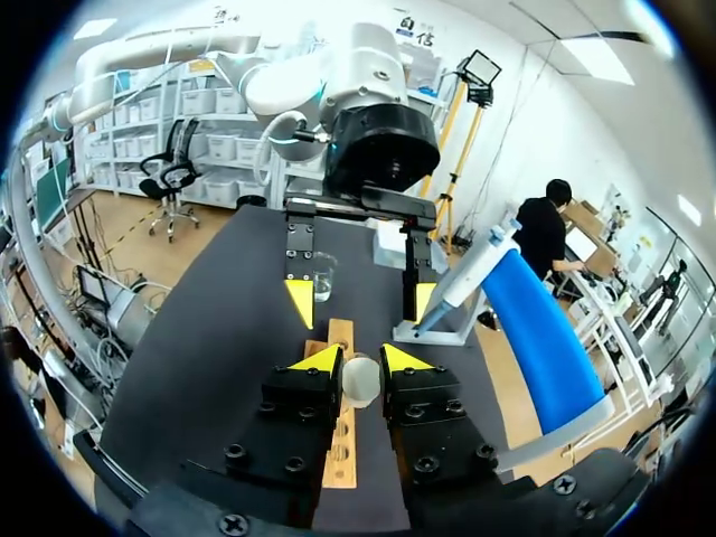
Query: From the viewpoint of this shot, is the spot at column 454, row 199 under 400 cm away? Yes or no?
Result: Yes.
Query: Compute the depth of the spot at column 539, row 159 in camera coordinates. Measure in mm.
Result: 2018 mm.
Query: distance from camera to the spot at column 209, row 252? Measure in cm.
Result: 49.9 cm.
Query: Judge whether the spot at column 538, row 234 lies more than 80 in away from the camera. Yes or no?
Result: No.
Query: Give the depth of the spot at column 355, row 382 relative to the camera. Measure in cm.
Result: 9.0 cm.
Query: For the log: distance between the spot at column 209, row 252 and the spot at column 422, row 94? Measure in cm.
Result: 168.8 cm.
